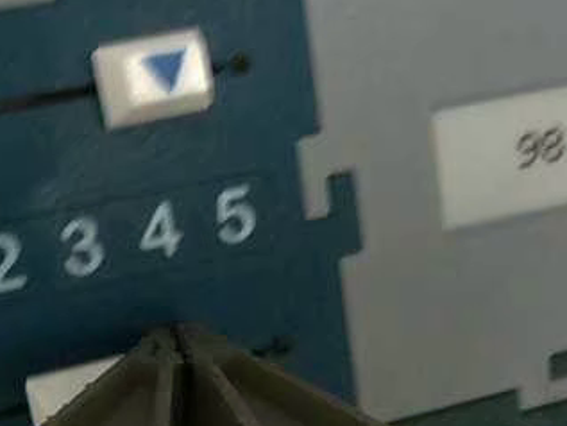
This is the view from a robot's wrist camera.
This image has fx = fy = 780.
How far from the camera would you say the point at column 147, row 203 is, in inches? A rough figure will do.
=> The depth is 6 inches.
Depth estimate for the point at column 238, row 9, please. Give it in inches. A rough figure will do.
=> Roughly 6 inches.
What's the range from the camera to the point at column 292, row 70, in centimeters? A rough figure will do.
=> Approximately 15 centimeters.
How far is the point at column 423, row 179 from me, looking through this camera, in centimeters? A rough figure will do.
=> Its depth is about 16 centimeters.
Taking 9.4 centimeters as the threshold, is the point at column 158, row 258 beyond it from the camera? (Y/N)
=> Y.
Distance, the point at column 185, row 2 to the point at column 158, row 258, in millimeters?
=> My estimate is 47 millimeters.
